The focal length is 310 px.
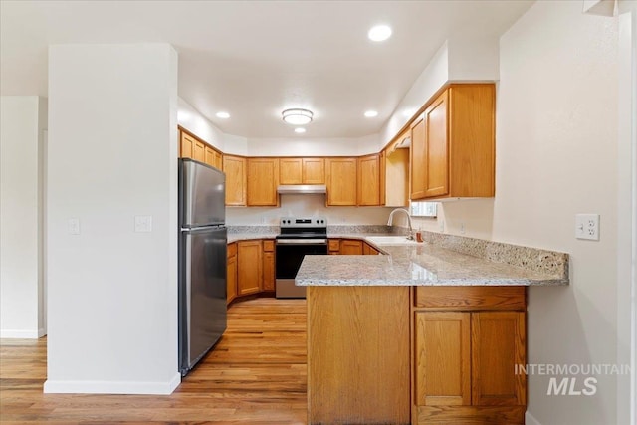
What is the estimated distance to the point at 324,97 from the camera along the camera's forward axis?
310 centimetres

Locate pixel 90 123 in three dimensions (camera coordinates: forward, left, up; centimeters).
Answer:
(213, 157, 61)

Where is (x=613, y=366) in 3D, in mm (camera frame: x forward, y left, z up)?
(1241, -1180, -617)

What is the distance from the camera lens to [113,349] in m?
2.12

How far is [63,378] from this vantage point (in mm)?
2125

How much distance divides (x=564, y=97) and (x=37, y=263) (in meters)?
4.47

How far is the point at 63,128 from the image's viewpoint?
7.00 feet

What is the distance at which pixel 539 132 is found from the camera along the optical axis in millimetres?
1651

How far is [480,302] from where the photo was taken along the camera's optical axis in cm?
161

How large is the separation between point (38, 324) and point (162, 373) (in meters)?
2.02

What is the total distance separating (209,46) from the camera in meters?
2.13

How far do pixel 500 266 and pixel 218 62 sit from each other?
2.41 meters

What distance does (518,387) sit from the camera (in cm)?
164

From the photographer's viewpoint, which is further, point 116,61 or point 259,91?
point 259,91

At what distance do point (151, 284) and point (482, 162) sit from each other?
237 cm

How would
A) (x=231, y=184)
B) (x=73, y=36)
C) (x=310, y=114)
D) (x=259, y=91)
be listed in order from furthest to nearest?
(x=231, y=184) > (x=310, y=114) > (x=259, y=91) > (x=73, y=36)

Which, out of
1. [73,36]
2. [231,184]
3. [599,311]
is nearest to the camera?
[599,311]

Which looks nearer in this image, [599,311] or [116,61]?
[599,311]

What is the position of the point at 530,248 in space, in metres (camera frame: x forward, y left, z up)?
(1.70, -1.16, -0.20)

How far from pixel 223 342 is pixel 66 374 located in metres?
1.16

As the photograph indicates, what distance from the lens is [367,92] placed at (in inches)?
117

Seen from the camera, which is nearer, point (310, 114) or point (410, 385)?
point (410, 385)

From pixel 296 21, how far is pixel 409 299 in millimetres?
1727
